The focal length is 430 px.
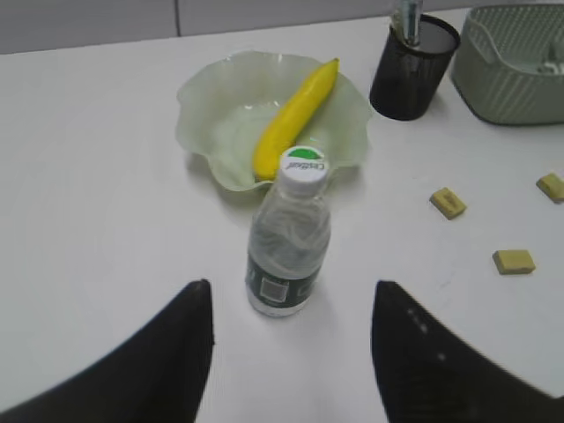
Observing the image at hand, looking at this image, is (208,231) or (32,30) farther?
(32,30)

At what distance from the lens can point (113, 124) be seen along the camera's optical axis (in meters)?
0.508

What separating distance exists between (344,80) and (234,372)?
13.26 inches

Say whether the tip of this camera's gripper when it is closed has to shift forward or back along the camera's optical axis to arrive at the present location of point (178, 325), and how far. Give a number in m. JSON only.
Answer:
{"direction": "back", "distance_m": 0.028}

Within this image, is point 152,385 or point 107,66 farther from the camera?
point 107,66

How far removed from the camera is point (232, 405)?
33.4cm

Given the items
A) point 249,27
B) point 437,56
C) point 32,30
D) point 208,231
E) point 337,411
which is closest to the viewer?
point 337,411

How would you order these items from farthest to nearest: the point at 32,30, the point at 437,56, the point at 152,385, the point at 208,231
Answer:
the point at 32,30 → the point at 437,56 → the point at 208,231 → the point at 152,385

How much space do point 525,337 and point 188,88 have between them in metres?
0.411

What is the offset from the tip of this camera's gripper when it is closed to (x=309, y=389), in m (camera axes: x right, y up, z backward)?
(0.019, -0.119, -0.226)

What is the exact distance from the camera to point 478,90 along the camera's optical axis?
0.541 metres

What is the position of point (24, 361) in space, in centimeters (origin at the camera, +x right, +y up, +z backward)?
(-20.2, -13.0, -34.2)

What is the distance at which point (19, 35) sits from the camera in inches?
22.00

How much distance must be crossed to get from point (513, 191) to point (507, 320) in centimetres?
16.0

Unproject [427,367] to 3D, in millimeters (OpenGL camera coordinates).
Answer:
(26, -31, -79)

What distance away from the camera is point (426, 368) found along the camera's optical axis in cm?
7.8

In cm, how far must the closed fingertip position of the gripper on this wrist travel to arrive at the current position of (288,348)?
26.0

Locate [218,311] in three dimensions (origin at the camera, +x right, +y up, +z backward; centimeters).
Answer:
(-5.6, -10.1, -37.8)

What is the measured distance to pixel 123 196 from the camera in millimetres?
446

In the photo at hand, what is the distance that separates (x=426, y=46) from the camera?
52.2 cm

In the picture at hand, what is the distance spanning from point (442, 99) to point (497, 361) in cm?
34.4

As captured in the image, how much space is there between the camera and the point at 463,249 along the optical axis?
0.437 meters

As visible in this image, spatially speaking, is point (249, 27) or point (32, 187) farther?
point (249, 27)

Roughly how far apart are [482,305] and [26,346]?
39.2 cm

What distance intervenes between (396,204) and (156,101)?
0.313 metres

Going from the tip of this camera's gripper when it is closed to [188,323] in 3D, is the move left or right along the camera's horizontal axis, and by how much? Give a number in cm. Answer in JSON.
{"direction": "left", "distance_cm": 2.3}

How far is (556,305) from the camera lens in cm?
40.7
